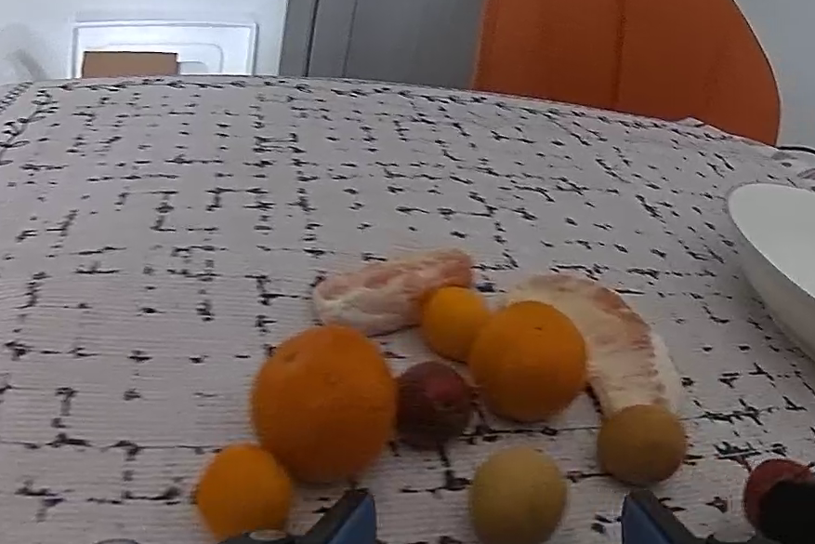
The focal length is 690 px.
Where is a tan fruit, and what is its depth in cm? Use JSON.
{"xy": [518, 500], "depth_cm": 17.4}
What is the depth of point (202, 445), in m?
0.18
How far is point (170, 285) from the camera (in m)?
0.23
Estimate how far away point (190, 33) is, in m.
1.42
